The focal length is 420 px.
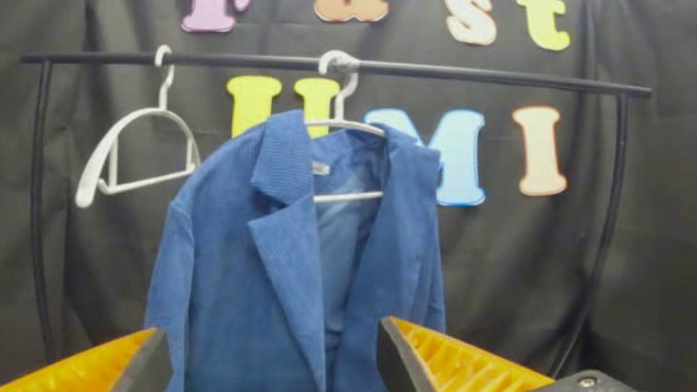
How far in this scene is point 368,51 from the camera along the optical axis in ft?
3.568

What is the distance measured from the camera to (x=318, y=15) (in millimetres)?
1083

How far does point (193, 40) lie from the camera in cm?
108.0

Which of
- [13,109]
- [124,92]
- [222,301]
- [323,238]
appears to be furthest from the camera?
[124,92]

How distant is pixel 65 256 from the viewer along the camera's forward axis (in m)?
1.025

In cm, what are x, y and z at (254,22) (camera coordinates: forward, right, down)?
(108.3, -26.8, -58.2)

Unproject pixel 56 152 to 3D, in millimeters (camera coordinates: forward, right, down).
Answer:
(959, -838, -108)

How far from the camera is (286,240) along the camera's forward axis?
1.219 feet

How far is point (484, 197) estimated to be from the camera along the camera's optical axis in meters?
1.077

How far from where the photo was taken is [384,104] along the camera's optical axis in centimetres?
108.1

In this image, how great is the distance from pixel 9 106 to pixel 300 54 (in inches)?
33.21

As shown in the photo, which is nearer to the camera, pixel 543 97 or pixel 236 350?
pixel 236 350

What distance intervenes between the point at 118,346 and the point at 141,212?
1.046 metres

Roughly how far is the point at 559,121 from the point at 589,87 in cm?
62.7

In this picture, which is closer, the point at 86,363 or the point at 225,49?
the point at 86,363

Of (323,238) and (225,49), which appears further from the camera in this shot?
(225,49)

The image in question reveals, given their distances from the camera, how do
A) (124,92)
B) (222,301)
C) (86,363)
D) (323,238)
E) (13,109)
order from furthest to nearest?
(124,92) → (13,109) → (323,238) → (222,301) → (86,363)

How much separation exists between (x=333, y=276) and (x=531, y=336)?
88.0 cm

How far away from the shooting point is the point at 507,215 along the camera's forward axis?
1.078 metres

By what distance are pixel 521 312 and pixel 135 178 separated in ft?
3.929

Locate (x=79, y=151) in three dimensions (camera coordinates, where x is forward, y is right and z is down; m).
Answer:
(1.033, -0.805, -0.123)

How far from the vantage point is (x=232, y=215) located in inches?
15.32

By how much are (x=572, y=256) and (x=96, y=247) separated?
55.09 inches
